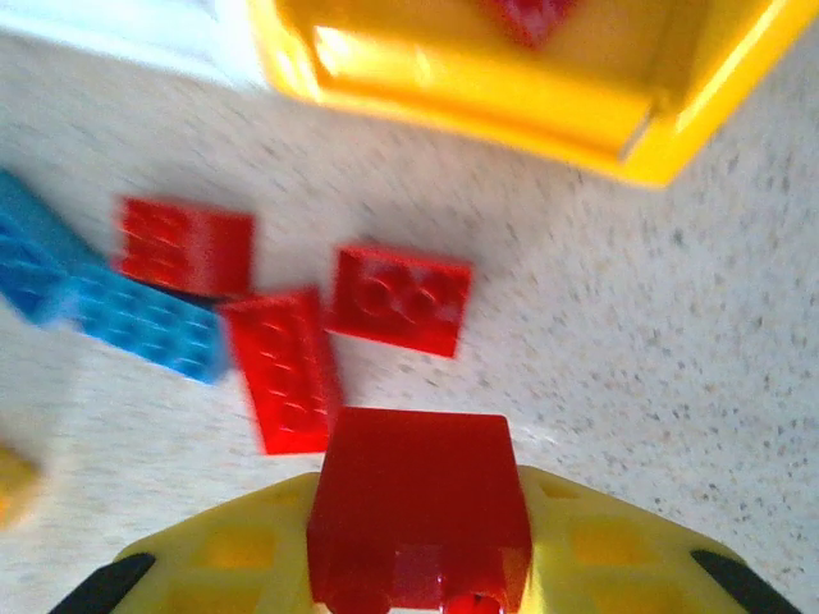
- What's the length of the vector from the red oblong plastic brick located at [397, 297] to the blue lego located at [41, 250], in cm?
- About 14.3 centimetres
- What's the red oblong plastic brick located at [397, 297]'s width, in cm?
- About 4.5 centimetres
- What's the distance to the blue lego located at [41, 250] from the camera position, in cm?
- About 19.4 centimetres
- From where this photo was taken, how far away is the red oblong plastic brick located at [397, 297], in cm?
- About 17.3 centimetres
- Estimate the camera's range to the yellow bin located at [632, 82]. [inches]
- About 4.9 inches
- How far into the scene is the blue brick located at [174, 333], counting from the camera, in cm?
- About 19.6 centimetres
